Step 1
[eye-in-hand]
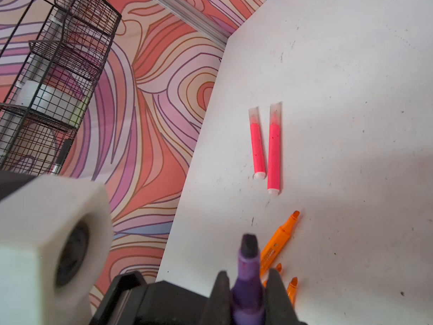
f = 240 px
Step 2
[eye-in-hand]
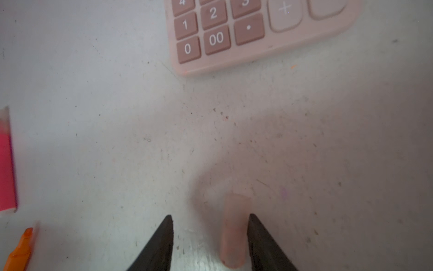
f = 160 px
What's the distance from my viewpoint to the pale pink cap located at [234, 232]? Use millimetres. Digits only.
103
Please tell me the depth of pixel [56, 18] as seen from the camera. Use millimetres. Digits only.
189
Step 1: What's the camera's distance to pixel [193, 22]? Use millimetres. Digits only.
707
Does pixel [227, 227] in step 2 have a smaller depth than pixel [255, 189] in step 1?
Yep.
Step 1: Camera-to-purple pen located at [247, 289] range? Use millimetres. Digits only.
77
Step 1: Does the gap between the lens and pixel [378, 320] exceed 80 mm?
Yep.
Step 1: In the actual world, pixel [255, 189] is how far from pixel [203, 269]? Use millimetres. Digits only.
164
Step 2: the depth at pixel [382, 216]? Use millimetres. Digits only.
86
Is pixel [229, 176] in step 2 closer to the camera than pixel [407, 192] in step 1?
Yep.
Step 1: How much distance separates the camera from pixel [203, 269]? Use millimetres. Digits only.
410
